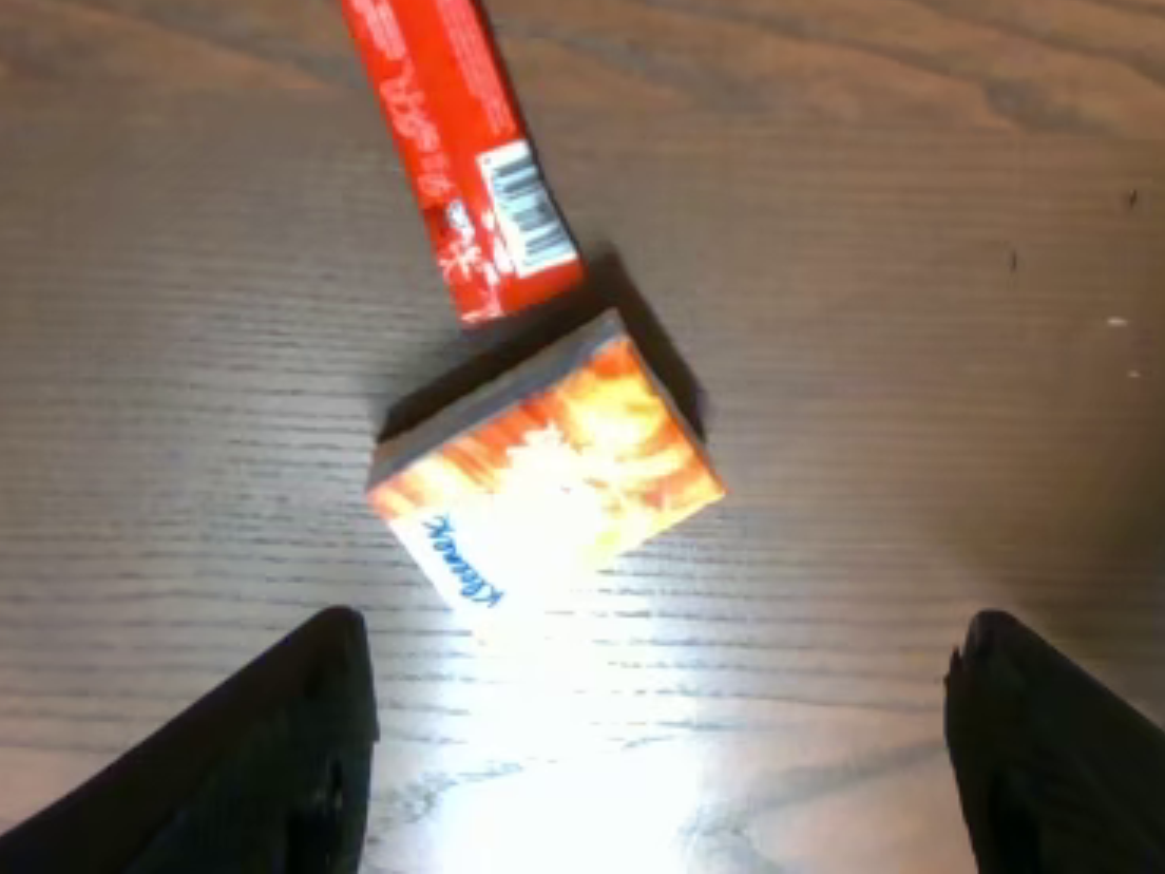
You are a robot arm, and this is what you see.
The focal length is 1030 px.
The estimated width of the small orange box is 0.07 metres.
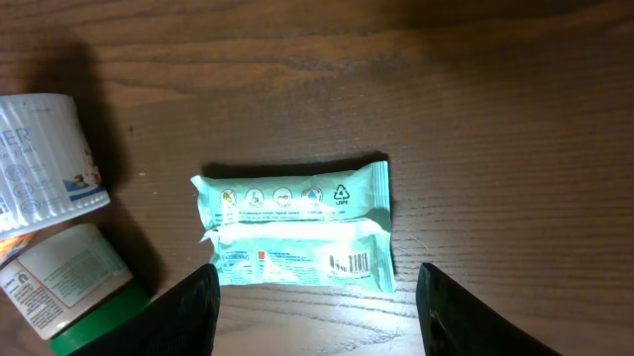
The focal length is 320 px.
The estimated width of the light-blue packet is 0.07 metres.
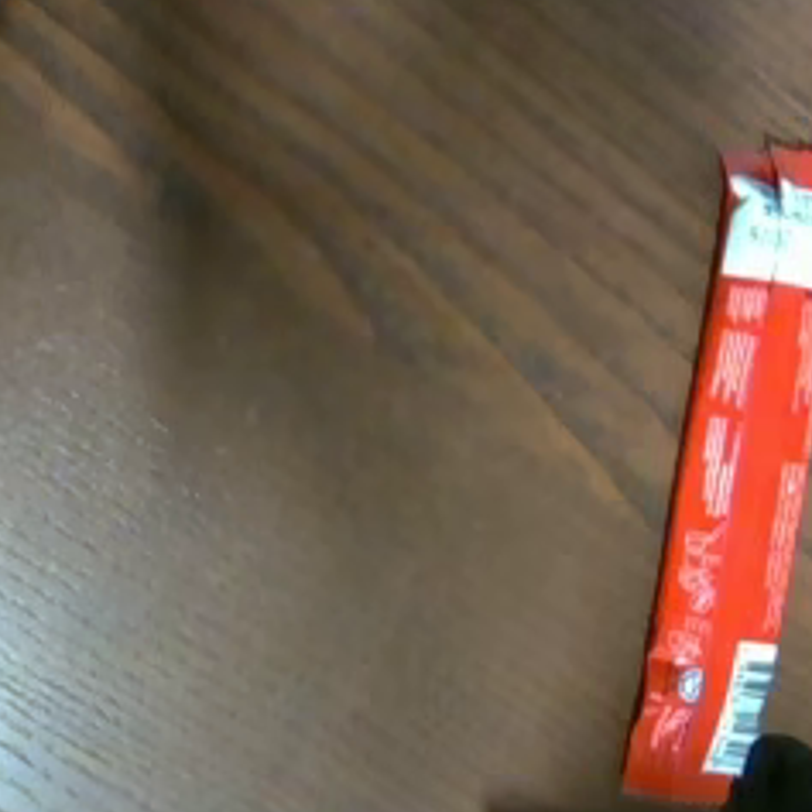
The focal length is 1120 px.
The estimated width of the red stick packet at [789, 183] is 0.03 metres.
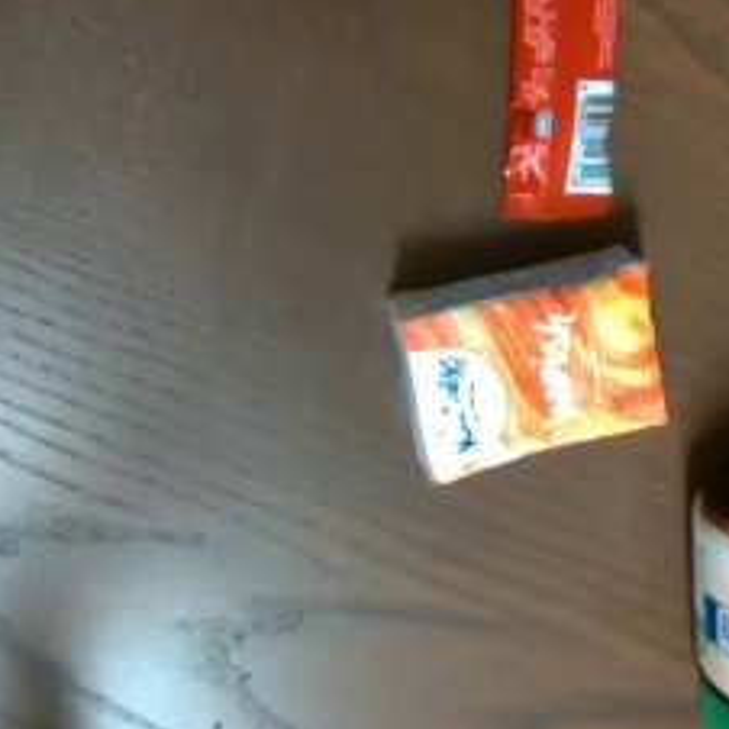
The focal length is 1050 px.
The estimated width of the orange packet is 0.07 metres.
